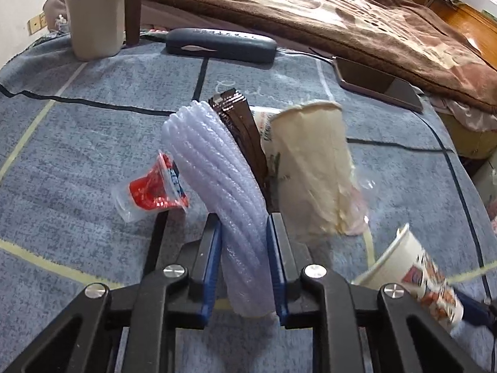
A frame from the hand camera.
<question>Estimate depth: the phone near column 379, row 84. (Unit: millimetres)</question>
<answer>About 351 millimetres from the camera.</answer>
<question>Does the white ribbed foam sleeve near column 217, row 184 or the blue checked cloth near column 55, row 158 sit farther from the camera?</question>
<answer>It would be the blue checked cloth.</answer>
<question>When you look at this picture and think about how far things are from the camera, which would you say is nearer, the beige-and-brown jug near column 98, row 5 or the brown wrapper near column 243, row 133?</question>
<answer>The brown wrapper is closest.</answer>
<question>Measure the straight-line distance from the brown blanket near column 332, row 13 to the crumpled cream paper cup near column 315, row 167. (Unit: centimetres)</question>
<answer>Straight line: 96.3 centimetres.</answer>
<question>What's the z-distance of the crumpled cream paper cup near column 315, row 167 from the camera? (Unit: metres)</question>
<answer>I'd say 0.148 metres.</answer>
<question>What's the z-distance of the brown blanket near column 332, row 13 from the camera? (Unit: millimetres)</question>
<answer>That's 875 millimetres.</answer>
